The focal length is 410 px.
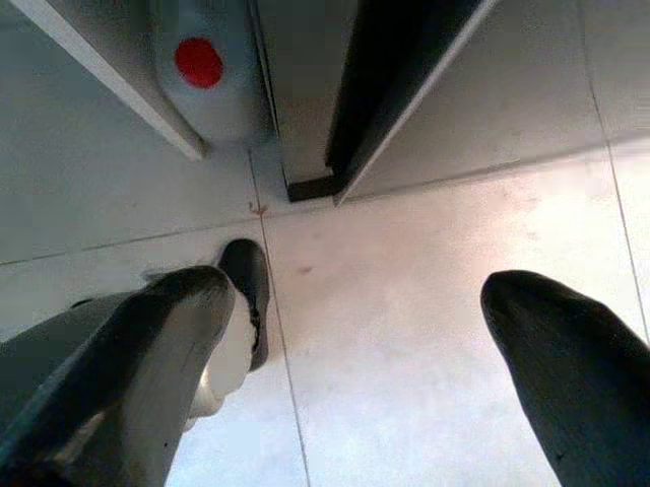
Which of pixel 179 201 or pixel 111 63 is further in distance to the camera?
pixel 179 201

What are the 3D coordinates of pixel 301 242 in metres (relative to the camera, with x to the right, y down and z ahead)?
(-0.037, 0.005, 0.629)

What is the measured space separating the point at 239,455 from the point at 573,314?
667 mm

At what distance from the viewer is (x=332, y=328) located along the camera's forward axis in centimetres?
63.1

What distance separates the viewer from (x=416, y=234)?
63.5 cm

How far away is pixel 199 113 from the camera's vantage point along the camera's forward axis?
505mm

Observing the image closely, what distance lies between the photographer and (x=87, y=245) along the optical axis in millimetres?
618

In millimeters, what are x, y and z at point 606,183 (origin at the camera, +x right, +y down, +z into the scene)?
(447, -91, 651)

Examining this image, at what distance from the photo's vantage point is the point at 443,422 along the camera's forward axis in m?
0.63

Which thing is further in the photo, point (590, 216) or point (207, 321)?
point (590, 216)

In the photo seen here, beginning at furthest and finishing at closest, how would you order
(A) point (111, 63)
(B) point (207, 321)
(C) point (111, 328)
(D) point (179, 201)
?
(D) point (179, 201) > (A) point (111, 63) > (B) point (207, 321) > (C) point (111, 328)

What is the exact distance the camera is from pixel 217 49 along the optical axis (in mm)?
422

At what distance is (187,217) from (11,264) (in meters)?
0.28

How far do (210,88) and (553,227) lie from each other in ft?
1.79

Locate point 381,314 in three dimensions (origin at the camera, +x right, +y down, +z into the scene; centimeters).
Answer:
(8.6, 11.4, 63.3)

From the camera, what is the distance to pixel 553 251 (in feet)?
2.14

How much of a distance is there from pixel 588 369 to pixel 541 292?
0.065 feet

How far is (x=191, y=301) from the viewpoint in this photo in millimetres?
81

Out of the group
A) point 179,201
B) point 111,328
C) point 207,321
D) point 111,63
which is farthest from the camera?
point 179,201

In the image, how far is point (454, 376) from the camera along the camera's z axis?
0.64 m

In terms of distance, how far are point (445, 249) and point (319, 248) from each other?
19.5cm

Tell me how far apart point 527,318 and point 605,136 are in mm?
672
